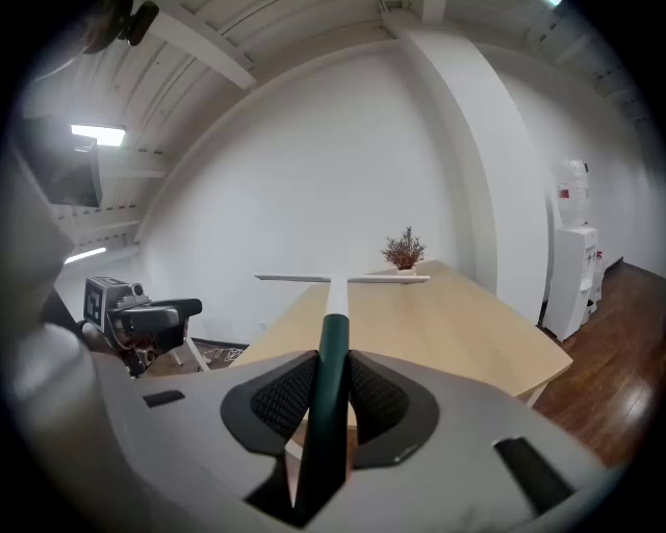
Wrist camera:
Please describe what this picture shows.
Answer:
A gripper holds a T-shaped tool with a dark green handle in front of a light wooden table bearing a potted plant, in a white-walled room with a dark wooden floor.
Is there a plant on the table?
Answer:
Yes, there is.
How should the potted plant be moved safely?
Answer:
Hold it by the pot and keep it upright.
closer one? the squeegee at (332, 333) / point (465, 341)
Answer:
the squeegee at (332, 333)
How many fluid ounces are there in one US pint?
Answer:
There are 16 US fluid ounces in one US pint.
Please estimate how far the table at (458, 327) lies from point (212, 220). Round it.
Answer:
205 cm
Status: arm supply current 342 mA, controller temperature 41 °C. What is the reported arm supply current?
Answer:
342 mA
